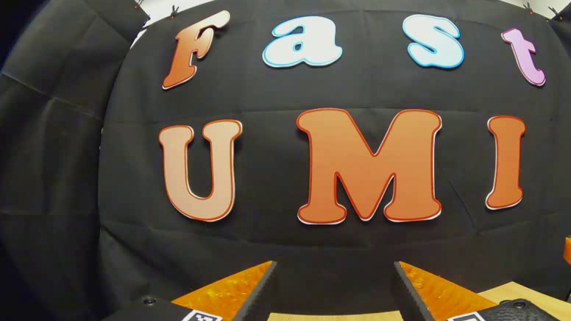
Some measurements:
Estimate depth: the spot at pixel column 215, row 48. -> 72.0 centimeters
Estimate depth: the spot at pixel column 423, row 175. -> 53.0 centimeters
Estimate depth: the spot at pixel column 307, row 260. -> 61.5 centimeters
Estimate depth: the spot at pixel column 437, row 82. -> 52.8 centimeters
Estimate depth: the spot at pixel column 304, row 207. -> 60.5 centimeters
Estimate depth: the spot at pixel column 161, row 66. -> 79.3 centimeters
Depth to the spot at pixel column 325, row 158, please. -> 59.1 centimeters
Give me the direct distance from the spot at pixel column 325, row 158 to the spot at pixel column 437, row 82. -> 40.7 centimeters
